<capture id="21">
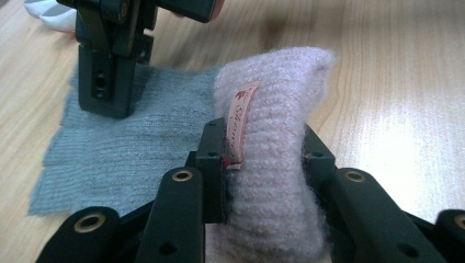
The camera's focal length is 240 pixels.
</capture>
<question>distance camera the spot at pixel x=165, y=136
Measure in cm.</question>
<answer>11.5 cm</answer>
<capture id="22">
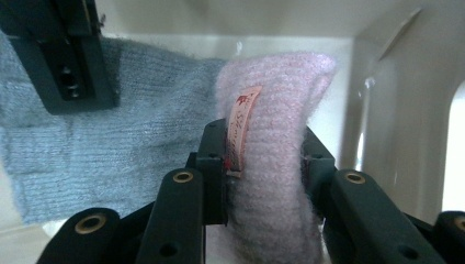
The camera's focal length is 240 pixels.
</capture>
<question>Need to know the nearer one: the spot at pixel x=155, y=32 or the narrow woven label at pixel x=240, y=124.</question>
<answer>the narrow woven label at pixel x=240, y=124</answer>
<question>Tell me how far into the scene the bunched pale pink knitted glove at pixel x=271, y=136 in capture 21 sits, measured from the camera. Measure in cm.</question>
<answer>8.0 cm</answer>
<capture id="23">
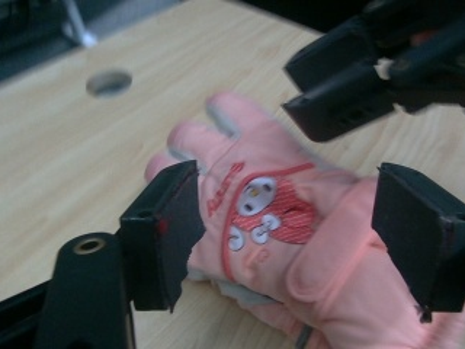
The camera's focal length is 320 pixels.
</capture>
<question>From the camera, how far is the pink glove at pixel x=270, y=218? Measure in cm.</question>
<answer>16.1 cm</answer>
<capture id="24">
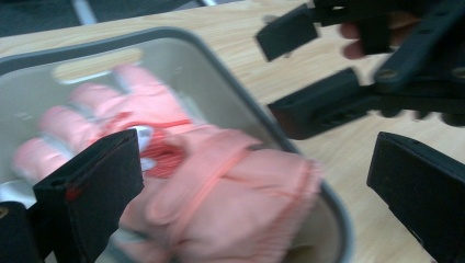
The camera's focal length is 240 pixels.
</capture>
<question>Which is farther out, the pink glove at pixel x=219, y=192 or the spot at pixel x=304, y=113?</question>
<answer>the pink glove at pixel x=219, y=192</answer>
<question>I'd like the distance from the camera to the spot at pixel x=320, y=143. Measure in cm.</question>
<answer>31.4 cm</answer>
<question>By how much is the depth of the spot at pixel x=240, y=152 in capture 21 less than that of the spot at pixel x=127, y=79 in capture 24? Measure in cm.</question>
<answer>8.5 cm</answer>
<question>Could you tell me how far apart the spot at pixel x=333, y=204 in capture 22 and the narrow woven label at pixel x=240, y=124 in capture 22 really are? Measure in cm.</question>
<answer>3.9 cm</answer>
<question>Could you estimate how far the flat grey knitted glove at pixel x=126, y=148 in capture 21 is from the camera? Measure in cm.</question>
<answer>11.5 cm</answer>
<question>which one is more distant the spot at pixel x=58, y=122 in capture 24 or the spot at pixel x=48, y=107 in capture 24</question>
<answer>the spot at pixel x=48, y=107 in capture 24</answer>
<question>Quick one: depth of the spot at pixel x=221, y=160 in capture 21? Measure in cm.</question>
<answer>7.8 cm</answer>
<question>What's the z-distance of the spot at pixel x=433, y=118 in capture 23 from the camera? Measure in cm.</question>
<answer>31.8 cm</answer>
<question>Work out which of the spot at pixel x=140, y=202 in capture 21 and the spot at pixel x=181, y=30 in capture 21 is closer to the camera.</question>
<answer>the spot at pixel x=140, y=202 in capture 21</answer>
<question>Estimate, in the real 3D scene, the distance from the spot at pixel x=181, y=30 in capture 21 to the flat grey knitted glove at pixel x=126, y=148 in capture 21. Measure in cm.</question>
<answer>11.2 cm</answer>
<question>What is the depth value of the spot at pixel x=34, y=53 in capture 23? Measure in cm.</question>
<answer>150.4 cm</answer>
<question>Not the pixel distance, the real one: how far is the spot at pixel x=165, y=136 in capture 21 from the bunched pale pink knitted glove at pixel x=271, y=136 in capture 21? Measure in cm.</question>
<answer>5.8 cm</answer>
